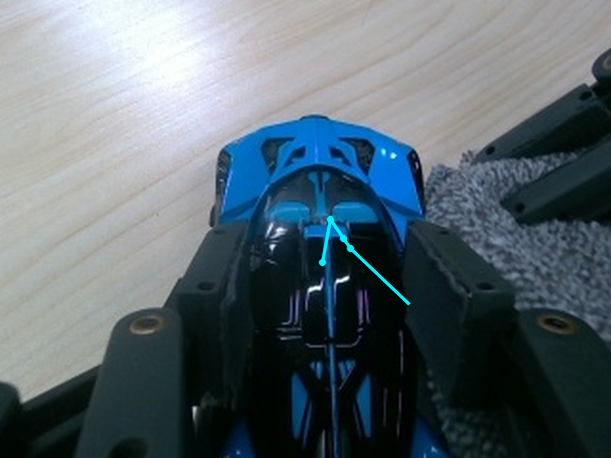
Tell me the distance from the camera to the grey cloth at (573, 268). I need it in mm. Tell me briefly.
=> Roughly 101 mm from the viewpoint.
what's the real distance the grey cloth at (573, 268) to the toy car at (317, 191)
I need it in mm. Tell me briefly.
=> 66 mm
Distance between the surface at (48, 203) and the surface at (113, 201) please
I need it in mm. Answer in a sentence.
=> It comes to 24 mm.
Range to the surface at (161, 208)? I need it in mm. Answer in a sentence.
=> I'd estimate 153 mm.
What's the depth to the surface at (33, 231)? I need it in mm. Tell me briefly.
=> 145 mm from the camera.
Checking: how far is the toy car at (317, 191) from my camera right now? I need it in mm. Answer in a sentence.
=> I'd say 116 mm.
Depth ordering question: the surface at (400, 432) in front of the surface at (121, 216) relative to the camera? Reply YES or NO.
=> YES
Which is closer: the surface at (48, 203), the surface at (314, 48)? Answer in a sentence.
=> It looks like the surface at (48, 203) is nearer.
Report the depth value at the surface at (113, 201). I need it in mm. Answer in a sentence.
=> It's about 153 mm away.
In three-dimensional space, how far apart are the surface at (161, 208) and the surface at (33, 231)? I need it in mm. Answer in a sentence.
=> It comes to 46 mm.
